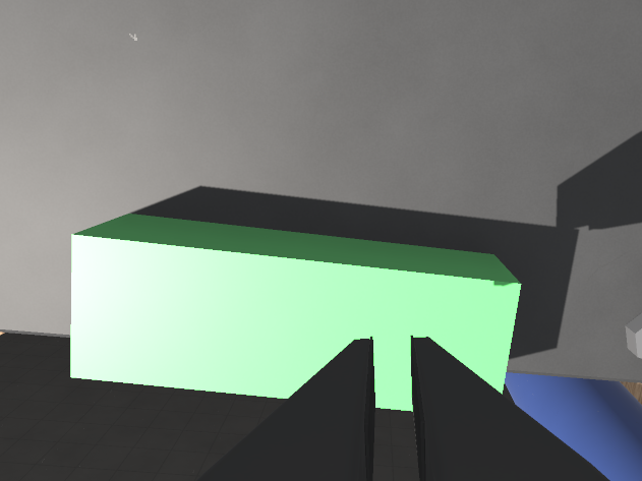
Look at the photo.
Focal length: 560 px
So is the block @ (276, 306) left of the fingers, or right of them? left
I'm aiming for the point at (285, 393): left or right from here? left
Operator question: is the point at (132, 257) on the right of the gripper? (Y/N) N
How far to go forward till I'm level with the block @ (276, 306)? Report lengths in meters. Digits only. 0.047
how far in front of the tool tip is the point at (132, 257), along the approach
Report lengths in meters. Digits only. 0.047
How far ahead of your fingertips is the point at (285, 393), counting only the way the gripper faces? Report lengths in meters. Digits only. 0.047
